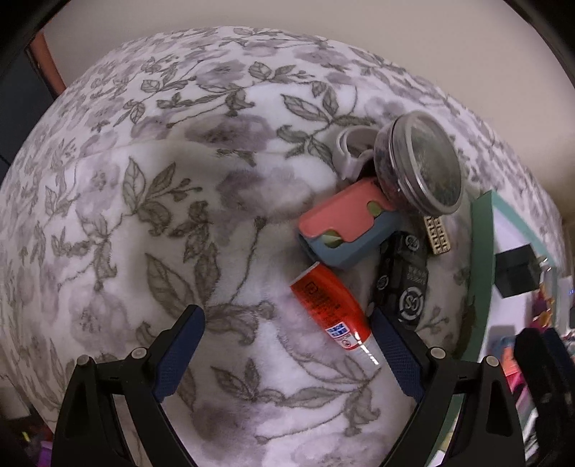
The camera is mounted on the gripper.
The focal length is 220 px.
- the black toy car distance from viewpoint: 11.5 centimeters
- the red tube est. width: 2.5 centimeters
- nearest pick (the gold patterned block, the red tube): the red tube
